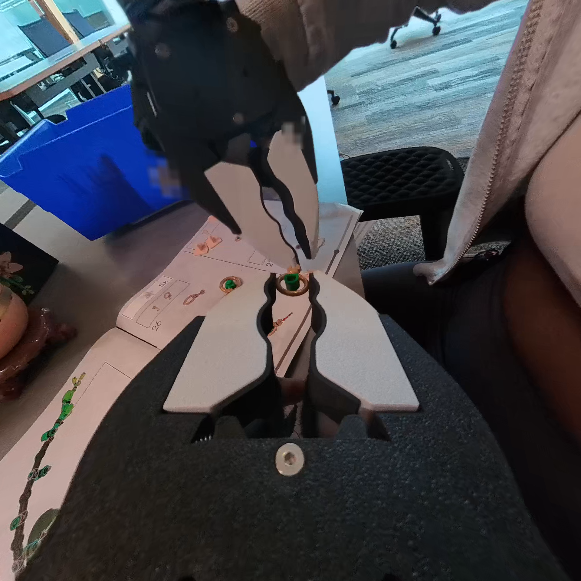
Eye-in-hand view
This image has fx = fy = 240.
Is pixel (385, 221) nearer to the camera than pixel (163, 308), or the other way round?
Closer: pixel (163, 308)
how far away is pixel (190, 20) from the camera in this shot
I'd estimate 12.0 cm.
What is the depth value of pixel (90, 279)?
Looks like 28.9 cm.
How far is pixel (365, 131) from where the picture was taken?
172.3 cm or so.
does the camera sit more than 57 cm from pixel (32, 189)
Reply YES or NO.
NO
